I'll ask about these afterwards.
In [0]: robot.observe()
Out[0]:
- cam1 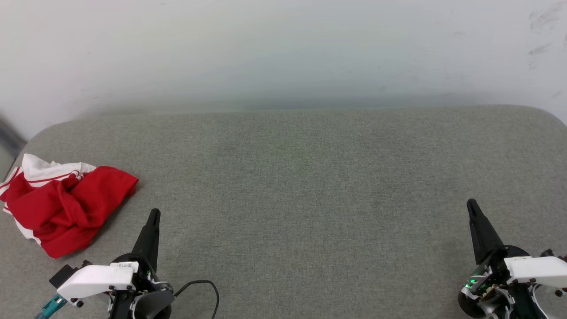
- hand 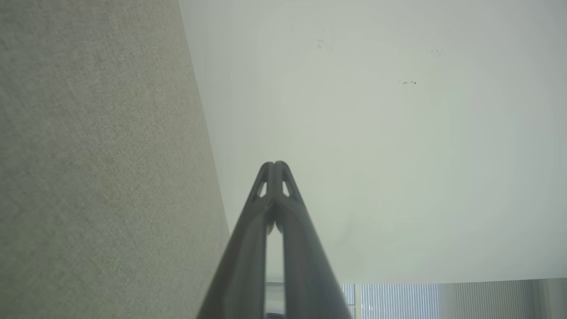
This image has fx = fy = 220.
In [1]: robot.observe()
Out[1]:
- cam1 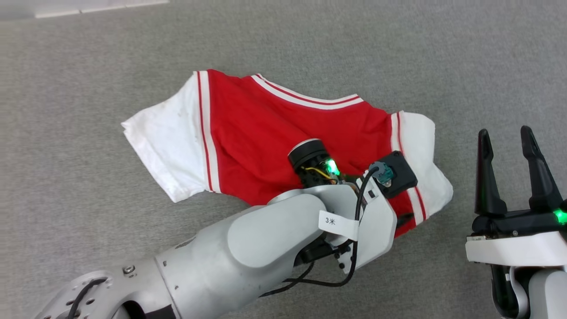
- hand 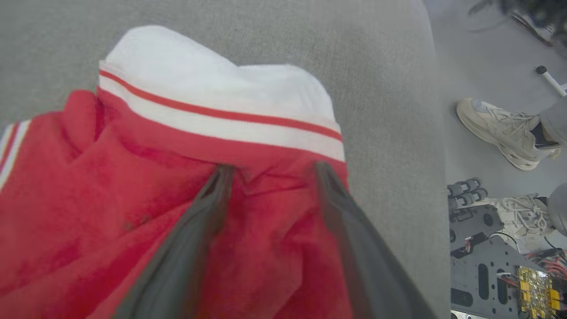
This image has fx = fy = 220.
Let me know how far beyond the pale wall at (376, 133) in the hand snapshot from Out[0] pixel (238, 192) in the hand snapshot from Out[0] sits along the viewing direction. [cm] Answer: 14.6
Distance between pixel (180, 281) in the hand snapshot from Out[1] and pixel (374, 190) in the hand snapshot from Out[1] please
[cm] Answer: 15.0
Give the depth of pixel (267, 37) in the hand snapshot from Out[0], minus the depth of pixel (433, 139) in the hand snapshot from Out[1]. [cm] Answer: 32.3
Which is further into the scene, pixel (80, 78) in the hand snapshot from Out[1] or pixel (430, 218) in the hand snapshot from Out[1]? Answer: pixel (430, 218) in the hand snapshot from Out[1]
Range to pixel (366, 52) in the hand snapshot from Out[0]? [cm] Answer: 54.0
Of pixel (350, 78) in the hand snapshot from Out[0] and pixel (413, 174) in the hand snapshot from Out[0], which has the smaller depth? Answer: pixel (350, 78) in the hand snapshot from Out[0]
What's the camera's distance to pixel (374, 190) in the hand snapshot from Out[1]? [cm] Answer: 16.9
